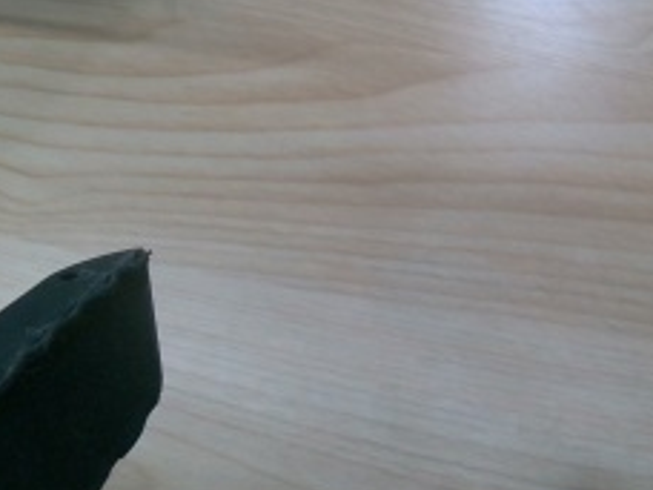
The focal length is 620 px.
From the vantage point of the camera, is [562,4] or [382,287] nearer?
[382,287]

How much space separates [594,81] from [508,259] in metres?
0.070

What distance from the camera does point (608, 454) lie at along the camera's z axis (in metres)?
0.123

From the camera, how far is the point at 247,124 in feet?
0.592

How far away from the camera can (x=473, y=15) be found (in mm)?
197

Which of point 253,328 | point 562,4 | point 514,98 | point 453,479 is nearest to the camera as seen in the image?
point 453,479

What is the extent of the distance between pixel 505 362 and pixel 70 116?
13.9 centimetres

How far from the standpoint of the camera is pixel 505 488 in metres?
0.123

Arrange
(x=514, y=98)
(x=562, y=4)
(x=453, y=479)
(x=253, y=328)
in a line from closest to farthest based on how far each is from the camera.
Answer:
(x=453, y=479)
(x=253, y=328)
(x=514, y=98)
(x=562, y=4)

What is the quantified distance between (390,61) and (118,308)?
0.442ft

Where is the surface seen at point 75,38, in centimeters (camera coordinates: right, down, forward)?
(-7.8, -6.5, 20.6)

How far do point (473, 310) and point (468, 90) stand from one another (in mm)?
72

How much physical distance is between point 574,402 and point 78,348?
101 mm

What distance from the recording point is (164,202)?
0.169 meters

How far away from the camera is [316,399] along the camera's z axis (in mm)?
137

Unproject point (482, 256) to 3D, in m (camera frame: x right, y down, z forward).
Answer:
(0.039, 0.003, 0.151)

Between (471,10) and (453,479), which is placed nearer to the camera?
(453,479)

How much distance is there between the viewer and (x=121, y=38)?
0.670 feet

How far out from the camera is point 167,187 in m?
0.171

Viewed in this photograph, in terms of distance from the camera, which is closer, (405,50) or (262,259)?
(262,259)

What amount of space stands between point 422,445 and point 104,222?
0.319 ft

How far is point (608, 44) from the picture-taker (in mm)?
185

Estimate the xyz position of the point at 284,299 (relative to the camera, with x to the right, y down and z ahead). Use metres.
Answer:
(-0.009, 0.013, 0.150)
